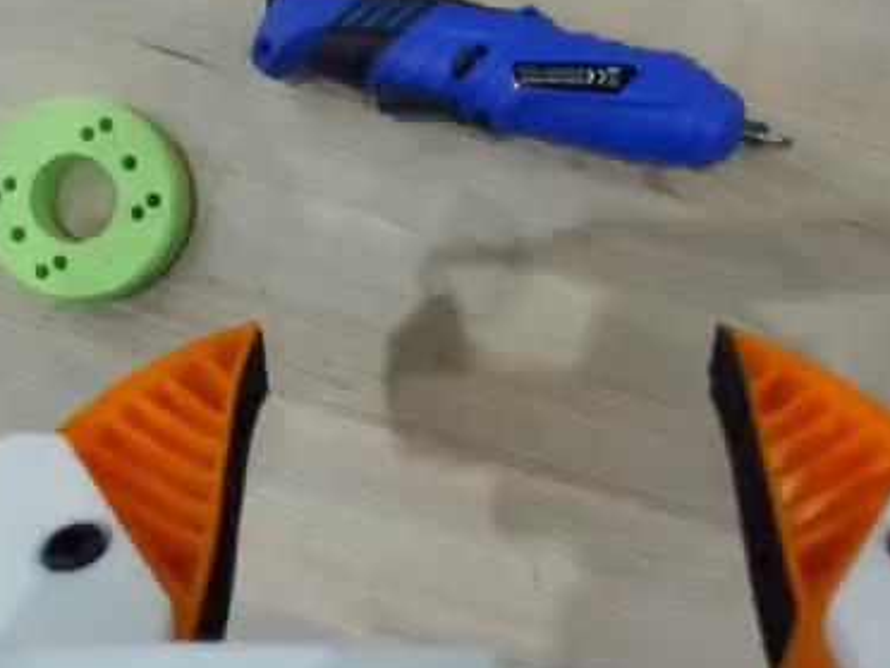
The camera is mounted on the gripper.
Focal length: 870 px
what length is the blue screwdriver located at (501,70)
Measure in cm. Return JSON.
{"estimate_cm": 20.2}

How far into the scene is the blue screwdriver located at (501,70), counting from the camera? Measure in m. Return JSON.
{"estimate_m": 0.349}

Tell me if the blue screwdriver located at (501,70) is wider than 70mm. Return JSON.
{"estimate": false}

